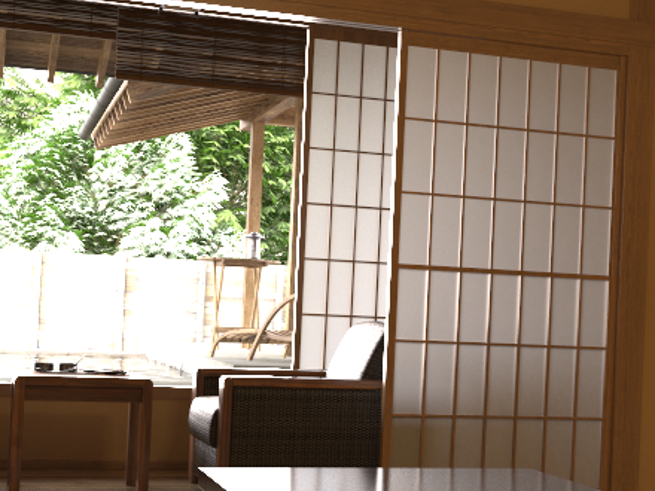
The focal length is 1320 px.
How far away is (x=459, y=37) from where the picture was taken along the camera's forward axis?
5330 millimetres

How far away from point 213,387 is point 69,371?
0.73m

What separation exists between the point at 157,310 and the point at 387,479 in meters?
9.36

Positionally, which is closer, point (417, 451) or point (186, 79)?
point (186, 79)

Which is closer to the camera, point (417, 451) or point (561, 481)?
point (561, 481)

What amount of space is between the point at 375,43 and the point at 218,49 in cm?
82

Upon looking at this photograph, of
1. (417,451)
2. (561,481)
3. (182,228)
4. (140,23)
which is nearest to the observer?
(561,481)

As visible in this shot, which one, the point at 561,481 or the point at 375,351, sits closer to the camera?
the point at 561,481

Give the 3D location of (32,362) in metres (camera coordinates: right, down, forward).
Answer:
(-2.20, 0.88, 10.16)

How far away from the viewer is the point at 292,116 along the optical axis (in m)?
11.5

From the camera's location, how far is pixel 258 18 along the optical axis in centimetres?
681

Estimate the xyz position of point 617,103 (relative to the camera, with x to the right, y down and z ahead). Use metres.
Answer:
(1.22, -0.60, 5.49)

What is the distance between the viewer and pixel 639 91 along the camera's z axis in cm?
548

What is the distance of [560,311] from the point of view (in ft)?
29.6

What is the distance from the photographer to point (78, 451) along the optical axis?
653cm

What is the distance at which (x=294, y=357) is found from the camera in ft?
22.3

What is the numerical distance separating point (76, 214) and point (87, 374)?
459 inches

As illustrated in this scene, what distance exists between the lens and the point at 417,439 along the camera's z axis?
8.00 metres

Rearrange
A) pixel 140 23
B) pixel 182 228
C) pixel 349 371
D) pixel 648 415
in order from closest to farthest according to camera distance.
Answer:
1. pixel 648 415
2. pixel 349 371
3. pixel 140 23
4. pixel 182 228

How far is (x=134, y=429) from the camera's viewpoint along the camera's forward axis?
5.94 metres

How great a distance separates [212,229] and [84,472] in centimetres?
1260

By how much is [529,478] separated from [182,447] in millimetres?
3261

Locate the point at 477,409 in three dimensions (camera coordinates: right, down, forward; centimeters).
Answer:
(94, 103, 819)
